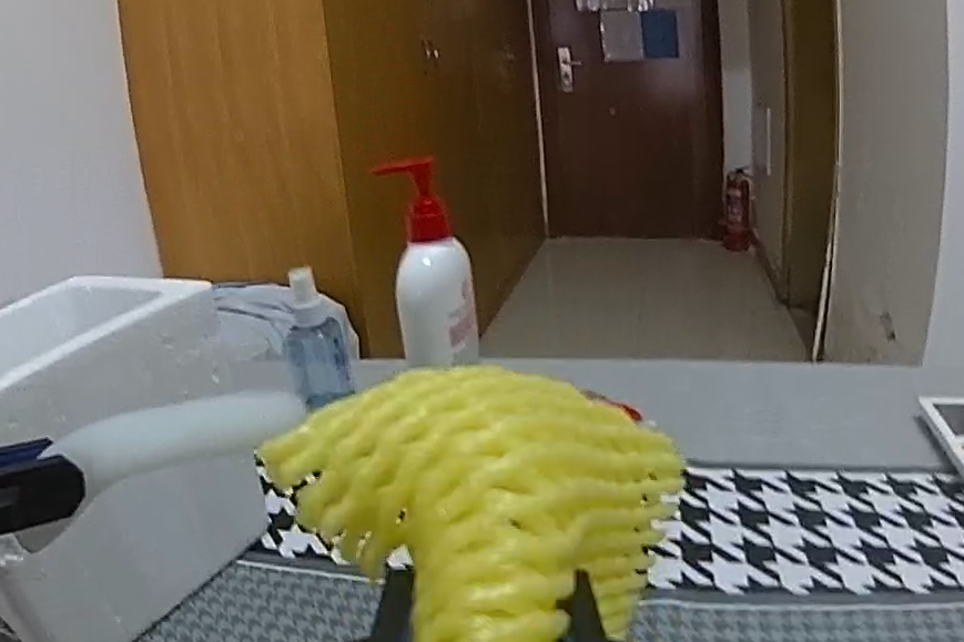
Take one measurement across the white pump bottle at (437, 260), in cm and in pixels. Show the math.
Real size ~ 4.6 cm
Endpoints: (397, 267), (468, 256)
Size in pixels = sqrt((468 - 397)**2 + (267 - 256)**2) = 72 px
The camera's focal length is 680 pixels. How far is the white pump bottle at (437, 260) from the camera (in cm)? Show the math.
Depth = focal length * real size / size in pixels = 680 * 4.6 / 72 = 43.4 cm
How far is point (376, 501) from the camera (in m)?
0.126
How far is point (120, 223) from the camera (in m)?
1.491
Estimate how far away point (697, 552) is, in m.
0.355
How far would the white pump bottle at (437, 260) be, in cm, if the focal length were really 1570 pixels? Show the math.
Depth = focal length * real size / size in pixels = 1570 * 4.6 / 72 = 100.3 cm
